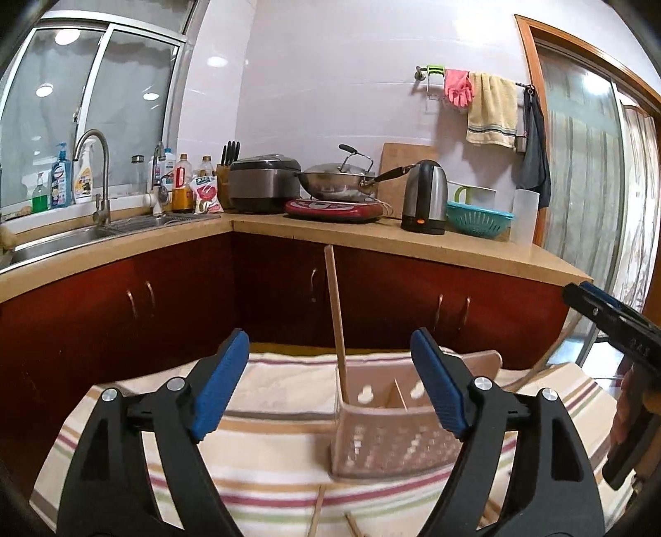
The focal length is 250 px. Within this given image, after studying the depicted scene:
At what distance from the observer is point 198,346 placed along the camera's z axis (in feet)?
2.363

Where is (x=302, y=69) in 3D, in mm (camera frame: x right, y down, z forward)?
(-165, -1115, 1115)

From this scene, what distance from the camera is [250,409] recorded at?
1.037ft

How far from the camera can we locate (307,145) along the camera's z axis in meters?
1.224

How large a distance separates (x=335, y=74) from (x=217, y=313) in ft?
4.149

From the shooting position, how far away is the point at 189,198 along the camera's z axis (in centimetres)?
96.2

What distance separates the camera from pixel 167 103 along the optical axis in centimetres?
96.5

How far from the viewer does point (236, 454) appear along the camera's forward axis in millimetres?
231

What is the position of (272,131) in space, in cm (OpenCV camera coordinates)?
(-33.3, -77.1, 128.3)

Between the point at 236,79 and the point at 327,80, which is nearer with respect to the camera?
the point at 327,80

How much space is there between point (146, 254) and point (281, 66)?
1339 millimetres

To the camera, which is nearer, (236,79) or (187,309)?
(187,309)

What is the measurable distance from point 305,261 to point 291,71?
1.195 m

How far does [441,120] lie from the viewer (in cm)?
94.2

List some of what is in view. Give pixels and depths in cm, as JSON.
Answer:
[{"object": "pale pink perforated utensil holder", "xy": [392, 438], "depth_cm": 18.1}, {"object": "striped cloth", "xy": [265, 463], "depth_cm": 22.7}, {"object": "wooden chopstick", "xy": [336, 322], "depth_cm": 20.9}]

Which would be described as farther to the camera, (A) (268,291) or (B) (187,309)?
(A) (268,291)

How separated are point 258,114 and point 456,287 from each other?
4.636 feet

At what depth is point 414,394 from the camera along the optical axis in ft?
0.787
